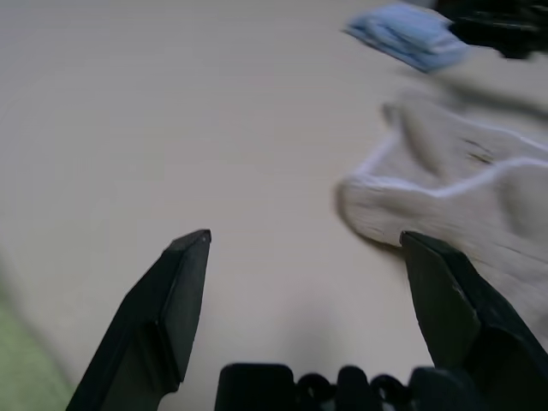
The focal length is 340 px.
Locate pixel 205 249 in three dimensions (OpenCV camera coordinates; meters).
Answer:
(-0.023, 0.014, 0.114)

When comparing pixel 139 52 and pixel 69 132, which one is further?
pixel 139 52

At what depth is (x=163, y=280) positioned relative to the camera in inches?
3.31

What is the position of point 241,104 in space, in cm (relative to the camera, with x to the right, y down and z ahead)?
(-3.4, -11.5, 37.0)

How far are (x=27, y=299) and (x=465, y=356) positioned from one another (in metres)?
0.227

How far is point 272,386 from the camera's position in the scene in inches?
2.33

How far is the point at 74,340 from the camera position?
0.187m

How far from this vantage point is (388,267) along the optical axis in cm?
24.0

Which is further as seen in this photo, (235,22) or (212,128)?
(235,22)

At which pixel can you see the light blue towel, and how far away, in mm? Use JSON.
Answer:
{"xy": [408, 35], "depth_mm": 483}

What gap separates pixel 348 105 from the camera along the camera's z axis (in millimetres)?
391

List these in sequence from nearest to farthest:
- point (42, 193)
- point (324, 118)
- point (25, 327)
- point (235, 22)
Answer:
point (25, 327) < point (42, 193) < point (324, 118) < point (235, 22)

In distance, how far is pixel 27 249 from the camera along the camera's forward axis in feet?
0.728

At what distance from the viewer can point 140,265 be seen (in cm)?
22.2

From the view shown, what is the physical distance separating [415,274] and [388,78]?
0.416 metres

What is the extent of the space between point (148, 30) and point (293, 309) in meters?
0.459

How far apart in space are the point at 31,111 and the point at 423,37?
490 millimetres

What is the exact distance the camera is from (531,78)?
509mm
